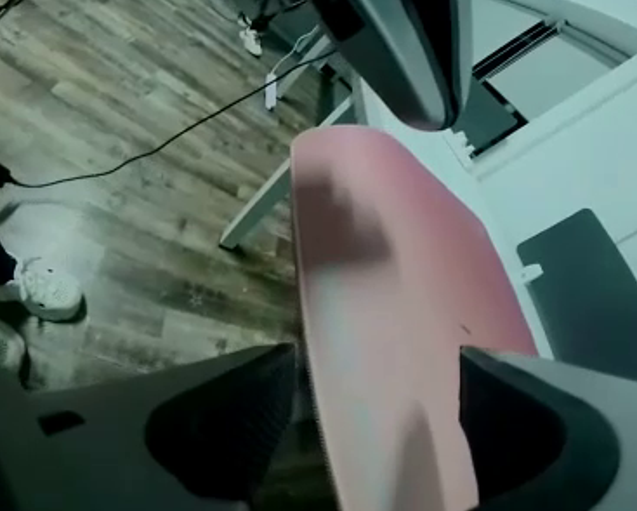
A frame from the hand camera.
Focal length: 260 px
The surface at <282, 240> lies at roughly 1.08m from the camera.
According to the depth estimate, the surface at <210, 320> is 0.77m from the camera.
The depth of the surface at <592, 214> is 0.42m.
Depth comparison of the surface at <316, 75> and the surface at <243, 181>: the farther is the surface at <316, 75>.
